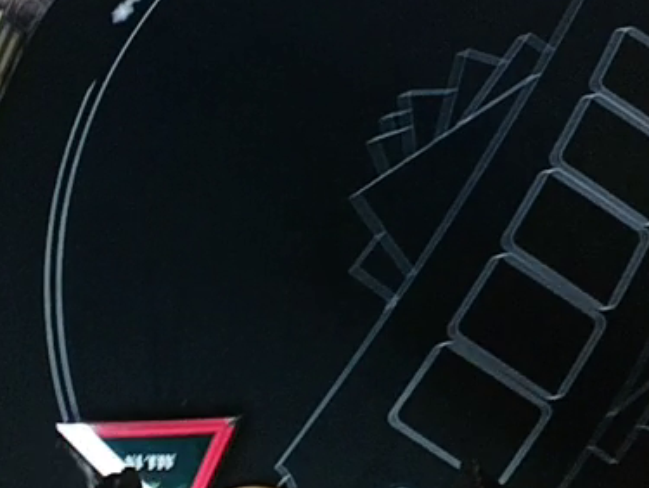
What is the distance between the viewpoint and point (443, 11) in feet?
0.700

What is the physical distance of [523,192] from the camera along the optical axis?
0.654 feet

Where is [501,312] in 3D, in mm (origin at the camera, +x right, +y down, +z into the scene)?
(60, 23, 194)

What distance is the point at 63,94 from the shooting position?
0.227 meters

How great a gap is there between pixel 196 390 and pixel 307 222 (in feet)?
0.232

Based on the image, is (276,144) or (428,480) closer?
(428,480)

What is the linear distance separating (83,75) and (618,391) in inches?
9.45

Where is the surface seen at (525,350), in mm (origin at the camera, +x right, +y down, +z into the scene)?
(68, 36, 191)

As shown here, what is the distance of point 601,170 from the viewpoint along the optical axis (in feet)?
0.647

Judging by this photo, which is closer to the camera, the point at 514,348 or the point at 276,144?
the point at 514,348

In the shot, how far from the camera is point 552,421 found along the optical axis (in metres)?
0.186

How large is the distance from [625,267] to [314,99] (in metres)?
0.128

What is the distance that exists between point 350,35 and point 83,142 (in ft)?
0.373

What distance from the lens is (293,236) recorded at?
0.206m

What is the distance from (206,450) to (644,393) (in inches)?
6.06

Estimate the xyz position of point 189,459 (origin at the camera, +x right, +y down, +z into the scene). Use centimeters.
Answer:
(-4.7, 7.6, 19.6)

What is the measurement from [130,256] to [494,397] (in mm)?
138

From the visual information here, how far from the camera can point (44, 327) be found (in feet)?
0.692

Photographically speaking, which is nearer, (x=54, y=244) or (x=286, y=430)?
(x=286, y=430)

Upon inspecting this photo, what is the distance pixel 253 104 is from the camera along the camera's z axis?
215 mm

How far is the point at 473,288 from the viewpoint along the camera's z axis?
196 millimetres
